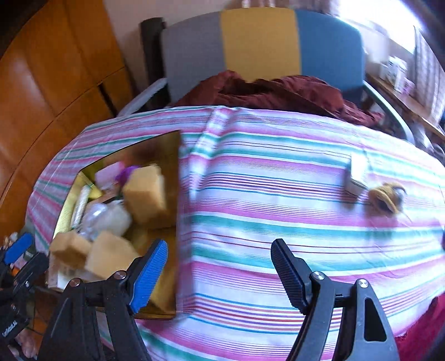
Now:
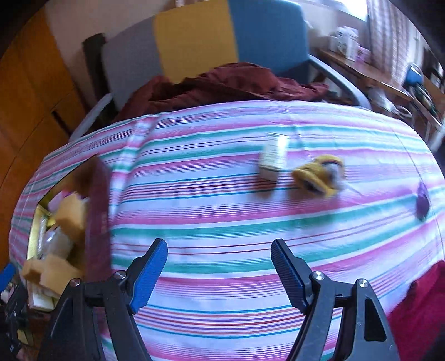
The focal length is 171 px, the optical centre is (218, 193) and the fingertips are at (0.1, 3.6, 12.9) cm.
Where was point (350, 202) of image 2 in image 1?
[402, 223]
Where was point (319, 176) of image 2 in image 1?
[391, 198]
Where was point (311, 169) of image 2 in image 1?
[385, 191]
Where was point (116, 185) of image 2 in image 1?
[196, 169]
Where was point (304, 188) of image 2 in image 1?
[377, 206]
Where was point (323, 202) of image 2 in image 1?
[387, 220]
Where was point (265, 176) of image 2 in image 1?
[350, 190]
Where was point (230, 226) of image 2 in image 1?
[324, 229]
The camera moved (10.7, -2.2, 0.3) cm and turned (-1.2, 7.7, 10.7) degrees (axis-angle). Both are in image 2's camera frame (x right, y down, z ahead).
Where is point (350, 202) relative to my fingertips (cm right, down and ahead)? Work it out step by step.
Match in image 1: (402, 223)
Lens distortion: too large to triangulate
Depth by eye ≈ 19.5 cm
Right of the camera ≈ 19.2 cm
Down from the camera ≈ 1.2 cm
Offset = (right, down, depth) − fingertips = (19.2, 1.2, 19.5) − (0.1, 3.6, 12.9) = (19.1, -2.4, 6.6) cm
Is that point where the fingertips would close? no
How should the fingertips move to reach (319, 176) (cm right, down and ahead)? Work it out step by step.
Match in image 1: (391, 198)
Lens distortion: too large to triangulate
Depth by eye ≈ 18.3 cm
Right of the camera ≈ 12.4 cm
Down from the camera ≈ -2.2 cm
Offset = (right, down, depth) − fingertips = (12.4, -2.2, 18.3) − (0.1, 3.6, 12.9) = (12.3, -5.8, 5.4) cm
Is that point where the fingertips would close? no
